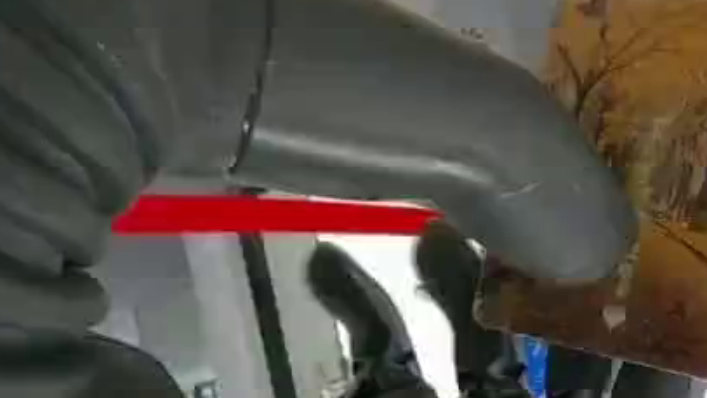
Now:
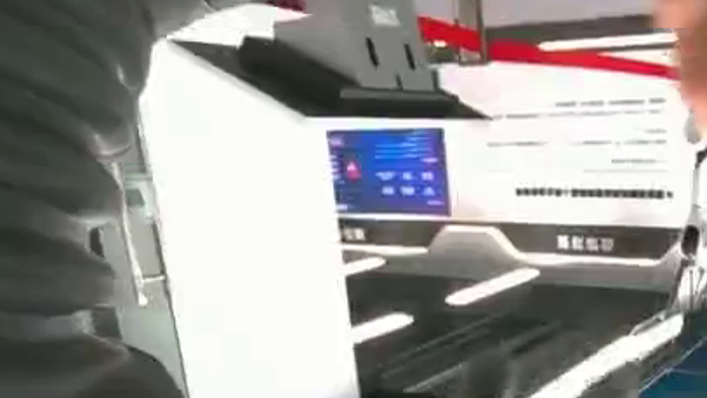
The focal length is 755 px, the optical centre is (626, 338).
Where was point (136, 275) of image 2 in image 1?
out of view
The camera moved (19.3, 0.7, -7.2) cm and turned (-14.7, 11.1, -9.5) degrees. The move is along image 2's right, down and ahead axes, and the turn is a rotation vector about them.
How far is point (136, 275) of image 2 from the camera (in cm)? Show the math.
In image 1: out of view, so can't triangulate
Depth by eye ≈ 310.3 cm
